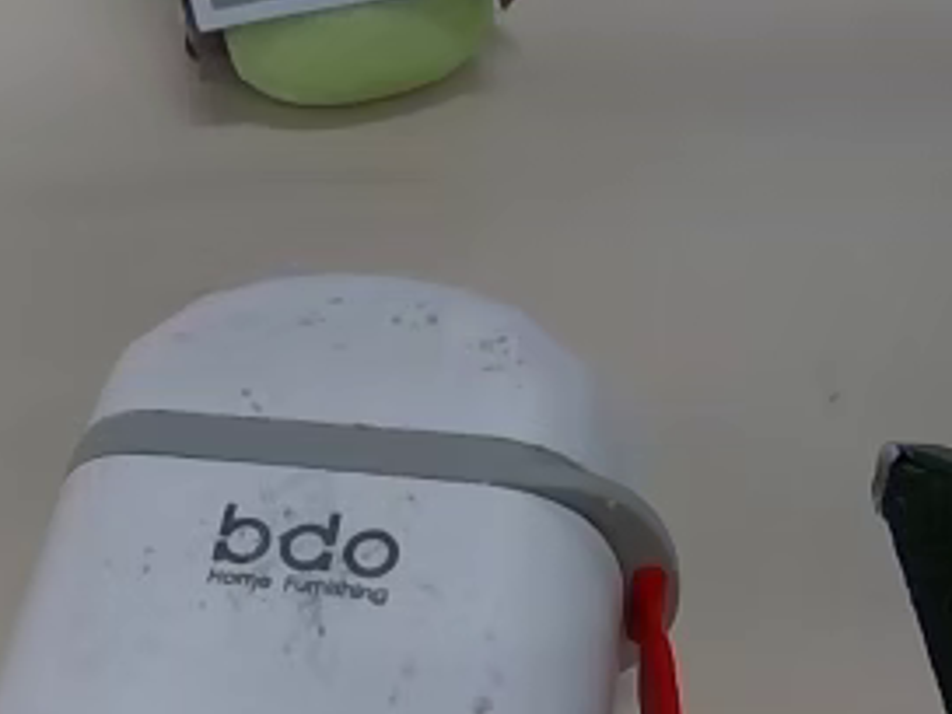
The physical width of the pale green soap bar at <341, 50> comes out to 0.7 in.
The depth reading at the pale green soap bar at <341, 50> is 9.9 in.
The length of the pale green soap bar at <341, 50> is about 1.9 in.
